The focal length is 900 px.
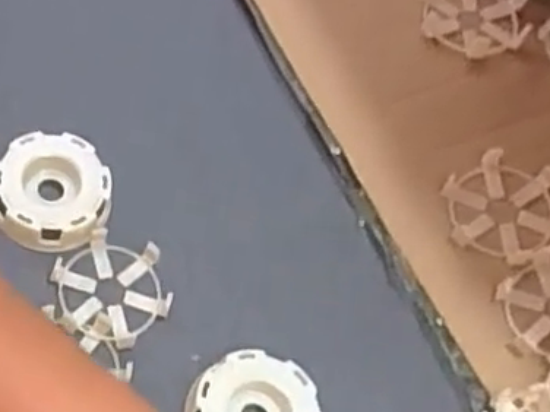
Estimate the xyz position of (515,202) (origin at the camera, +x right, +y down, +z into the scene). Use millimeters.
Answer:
(129, -1, 545)

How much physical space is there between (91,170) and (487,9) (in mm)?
271

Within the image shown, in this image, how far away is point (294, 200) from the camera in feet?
1.81

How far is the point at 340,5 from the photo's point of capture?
59.5 centimetres

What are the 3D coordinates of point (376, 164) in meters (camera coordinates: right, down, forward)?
(0.055, -0.023, 0.545)

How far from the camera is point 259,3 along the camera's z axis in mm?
588

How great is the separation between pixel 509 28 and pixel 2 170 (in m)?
0.32

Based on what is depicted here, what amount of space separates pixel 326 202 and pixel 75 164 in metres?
0.15

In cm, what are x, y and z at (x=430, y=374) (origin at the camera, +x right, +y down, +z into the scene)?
(7.9, 9.0, 50.0)

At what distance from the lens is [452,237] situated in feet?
1.74

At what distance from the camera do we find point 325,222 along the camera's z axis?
0.55 m

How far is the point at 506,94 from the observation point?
58.3 cm

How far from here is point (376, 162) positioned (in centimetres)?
54.6

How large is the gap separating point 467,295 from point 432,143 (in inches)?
3.62

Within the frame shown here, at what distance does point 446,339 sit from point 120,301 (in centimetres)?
17.5

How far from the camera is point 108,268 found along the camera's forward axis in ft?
1.59

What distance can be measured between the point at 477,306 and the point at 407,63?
0.510ft

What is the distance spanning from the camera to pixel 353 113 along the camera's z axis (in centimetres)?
56.0
